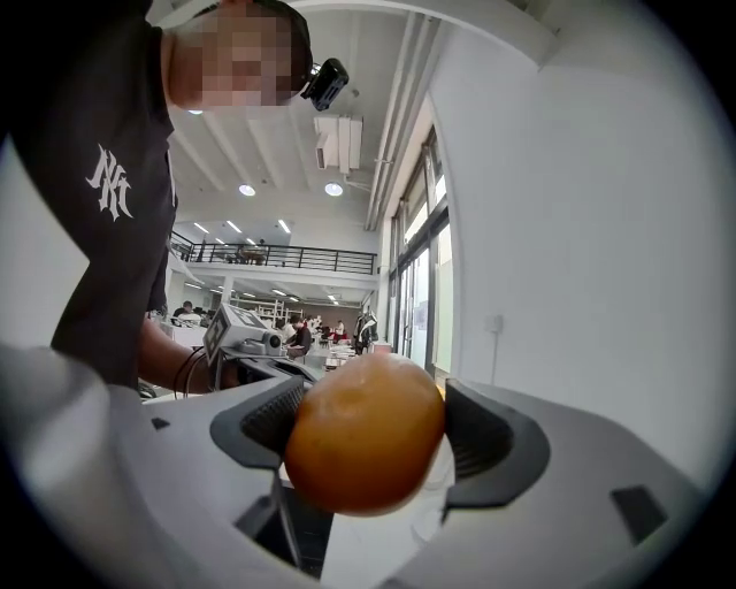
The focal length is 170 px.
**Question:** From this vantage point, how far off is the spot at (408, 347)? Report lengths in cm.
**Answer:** 283.5 cm

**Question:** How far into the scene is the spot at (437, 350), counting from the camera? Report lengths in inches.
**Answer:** 80.3 in

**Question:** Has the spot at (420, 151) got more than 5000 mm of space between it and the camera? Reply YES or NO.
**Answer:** NO

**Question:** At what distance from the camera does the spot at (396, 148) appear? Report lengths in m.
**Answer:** 2.994 m

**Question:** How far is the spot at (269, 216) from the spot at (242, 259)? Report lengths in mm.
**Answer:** 1789 mm

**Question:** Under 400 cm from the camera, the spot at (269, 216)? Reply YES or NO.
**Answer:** NO

